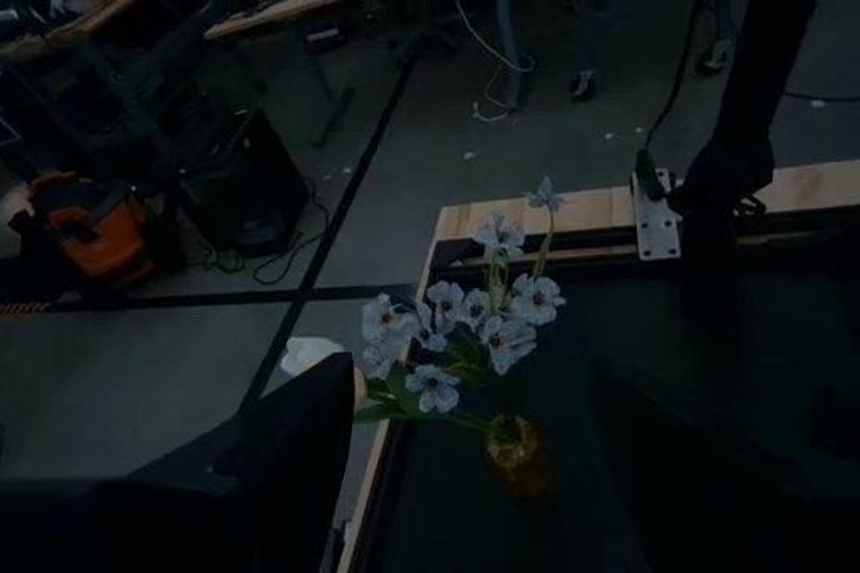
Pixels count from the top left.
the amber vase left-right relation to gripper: right
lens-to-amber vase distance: 0.485 m
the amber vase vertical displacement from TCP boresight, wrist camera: down 0.262 m
